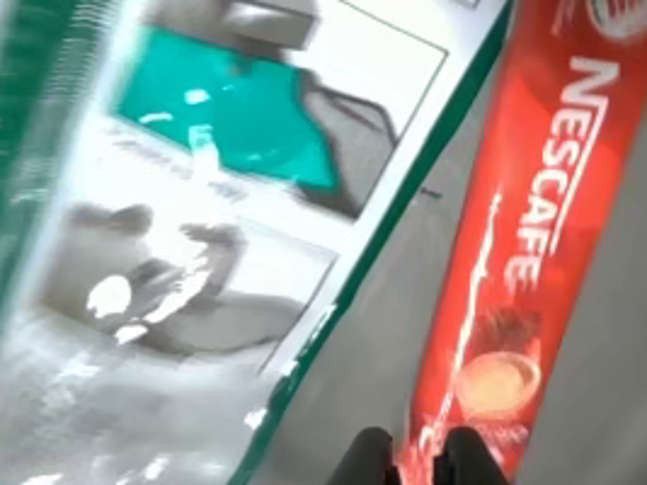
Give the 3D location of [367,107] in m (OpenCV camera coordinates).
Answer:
(0.008, -0.024, 0.142)

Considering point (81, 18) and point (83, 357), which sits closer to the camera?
point (81, 18)

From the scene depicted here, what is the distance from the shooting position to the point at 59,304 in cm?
16.7

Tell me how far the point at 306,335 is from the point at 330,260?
0.069 ft

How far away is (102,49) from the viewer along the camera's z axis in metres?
0.143

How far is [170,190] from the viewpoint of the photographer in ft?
0.499

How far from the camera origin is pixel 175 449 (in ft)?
0.614

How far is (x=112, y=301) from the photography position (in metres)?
0.165

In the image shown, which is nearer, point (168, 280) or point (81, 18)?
point (81, 18)

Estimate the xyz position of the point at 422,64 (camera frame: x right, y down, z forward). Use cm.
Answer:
(1.8, -3.2, 13.8)

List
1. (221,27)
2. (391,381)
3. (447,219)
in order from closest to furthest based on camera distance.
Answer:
1. (221,27)
2. (447,219)
3. (391,381)

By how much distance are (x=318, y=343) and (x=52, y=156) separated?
66 millimetres

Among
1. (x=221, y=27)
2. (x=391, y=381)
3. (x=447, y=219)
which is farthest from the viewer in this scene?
(x=391, y=381)

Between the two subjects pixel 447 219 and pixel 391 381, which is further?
pixel 391 381

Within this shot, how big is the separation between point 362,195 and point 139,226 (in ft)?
0.142

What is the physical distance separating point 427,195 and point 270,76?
38 millimetres

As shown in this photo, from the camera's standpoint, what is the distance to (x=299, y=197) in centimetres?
15.1

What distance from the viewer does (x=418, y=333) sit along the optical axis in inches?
6.81

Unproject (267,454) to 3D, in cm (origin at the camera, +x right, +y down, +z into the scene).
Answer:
(-1.3, 5.0, 19.3)

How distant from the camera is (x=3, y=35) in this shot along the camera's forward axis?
0.476 ft

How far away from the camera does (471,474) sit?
3.11 inches

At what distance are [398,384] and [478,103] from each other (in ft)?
0.230
